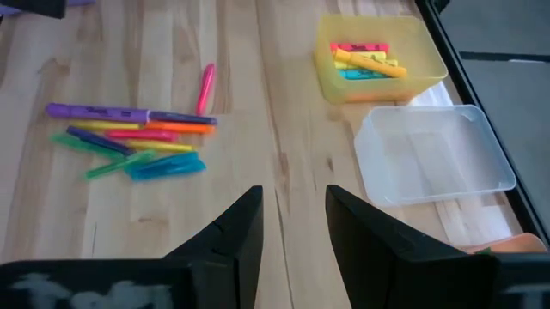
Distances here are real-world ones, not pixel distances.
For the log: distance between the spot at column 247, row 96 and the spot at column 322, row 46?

135 millimeters

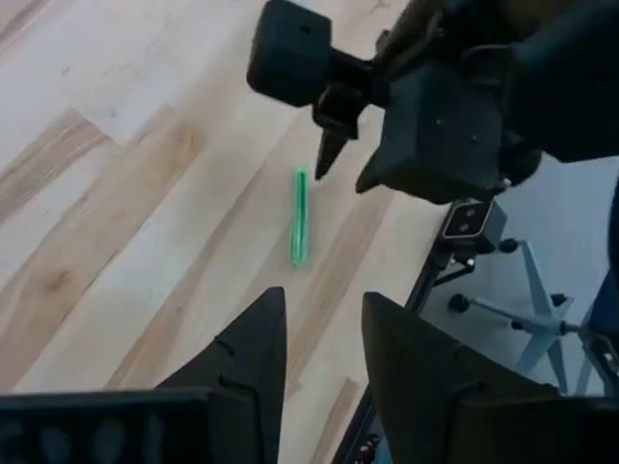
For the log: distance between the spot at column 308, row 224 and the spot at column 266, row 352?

286 millimeters

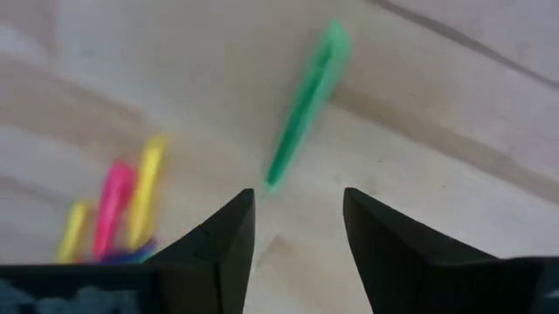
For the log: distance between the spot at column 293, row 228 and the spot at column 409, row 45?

115 millimeters

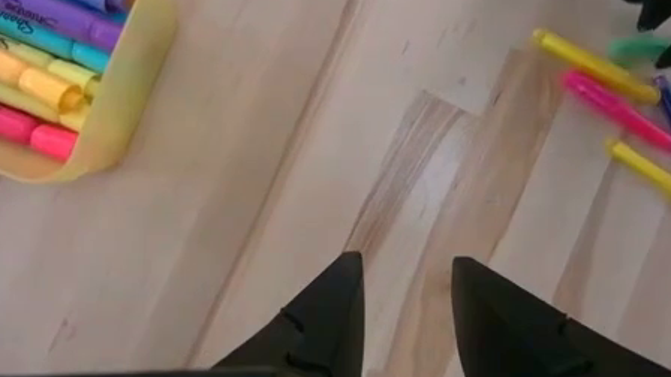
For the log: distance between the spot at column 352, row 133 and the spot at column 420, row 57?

62 millimeters

